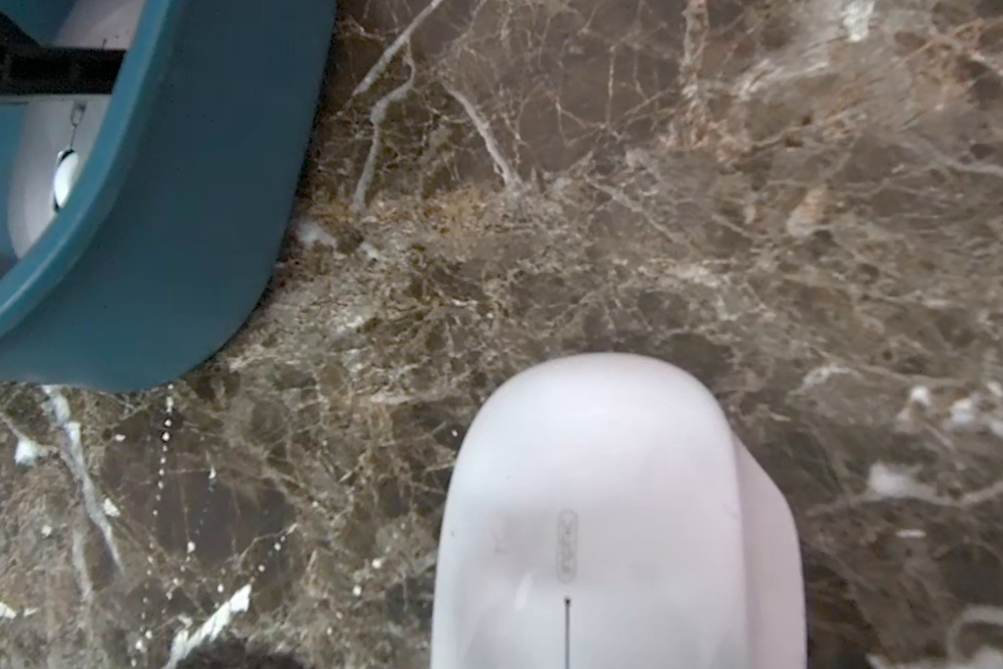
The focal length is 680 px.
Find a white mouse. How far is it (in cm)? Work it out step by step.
Pixel: (620, 595)
Edge pixels: (433, 634), (803, 634)
Span in pixels = 803 - 433 = 370 px
Physical span ≈ 6.6 cm
Distance from the camera = focal length * physical span / span in pixels = 680 * 6.6 / 370 = 12.1 cm
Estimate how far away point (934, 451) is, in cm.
13.4
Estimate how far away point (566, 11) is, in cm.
18.6
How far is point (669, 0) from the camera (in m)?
0.18
